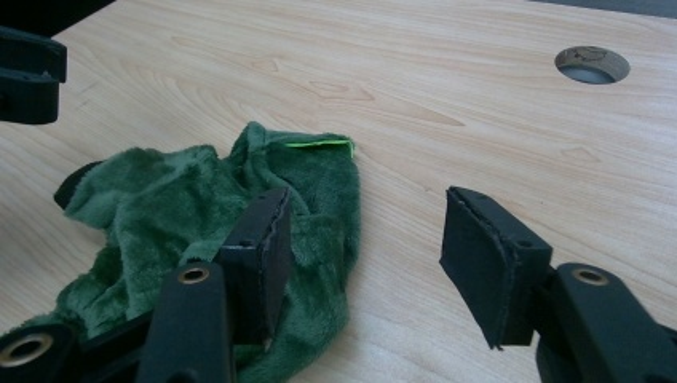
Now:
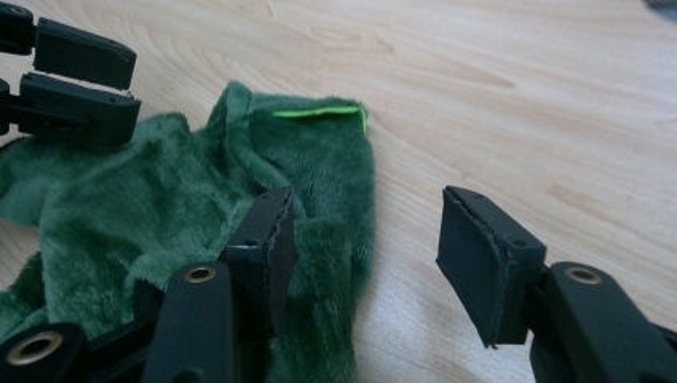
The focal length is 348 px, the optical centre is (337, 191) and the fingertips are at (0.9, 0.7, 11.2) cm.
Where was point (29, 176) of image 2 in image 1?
[105, 189]
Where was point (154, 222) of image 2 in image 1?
[197, 223]
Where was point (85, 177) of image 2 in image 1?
[145, 191]
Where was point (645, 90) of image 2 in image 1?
[555, 128]
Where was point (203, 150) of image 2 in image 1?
[230, 172]
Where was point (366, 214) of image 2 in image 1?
[354, 214]
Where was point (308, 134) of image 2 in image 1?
[311, 159]
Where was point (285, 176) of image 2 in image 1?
[295, 189]
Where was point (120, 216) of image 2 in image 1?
[173, 218]
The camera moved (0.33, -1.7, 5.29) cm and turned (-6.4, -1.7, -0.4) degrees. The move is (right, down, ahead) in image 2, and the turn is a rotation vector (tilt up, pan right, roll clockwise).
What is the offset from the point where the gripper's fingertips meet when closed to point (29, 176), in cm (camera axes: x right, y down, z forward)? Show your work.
In image 1: (105, 189)
Lens distortion: small
Without the rotation = (105, 189) rotated by (6.4, 1.7, 0.4) degrees = (118, 149)
Disparity in x = 118 - 29 = 89 px
Pixels from centre = 118 - 337 = -219 px
Depth = (focal length · move right - pixels from centre · move ahead) / disparity = (348 · 0.33 - (-219) · 5.29) / 89 = (114.84 - (-1158.51)) / 89 = 1273.35 / 89 = 14.3 cm
Right of the camera ≈ -12.8 cm
Down from the camera ≈ -0.6 cm
Offset = (right, down, depth) - fingertips = (-12.8, -0.6, 14.3) - (0.9, 0.7, 11.2) = (-13.7, -1.3, 3.1) cm
Would closing now pinch that exact spot? no
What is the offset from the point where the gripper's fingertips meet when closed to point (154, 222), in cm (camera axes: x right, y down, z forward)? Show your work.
In image 1: (197, 223)
Lens distortion: small
Without the rotation = (197, 223) rotated by (6.4, 1.7, 0.4) degrees = (209, 183)
Disparity in x = 209 - 154 = 55 px
Pixels from centre = 209 - 337 = -128 px
Depth = (focal length · move right - pixels from centre · move ahead) / disparity = (348 · 0.33 - (-128) · 5.29) / 55 = (114.84 - (-677.12)) / 55 = 791.96 / 55 = 14.4 cm
Right of the camera = (x - centre x) · depth / focal length = (154 - 337) · 14.4 / 348 = -7.6 cm
Down from the camera = (y - centre y) · depth / focal length = (222 - 191) · 14.4 / 348 = 1.3 cm
Offset = (right, down, depth) - fingertips = (-7.6, 1.3, 14.4) - (0.9, 0.7, 11.2) = (-8.5, 0.6, 3.2) cm
Would closing now pinch that exact spot? no
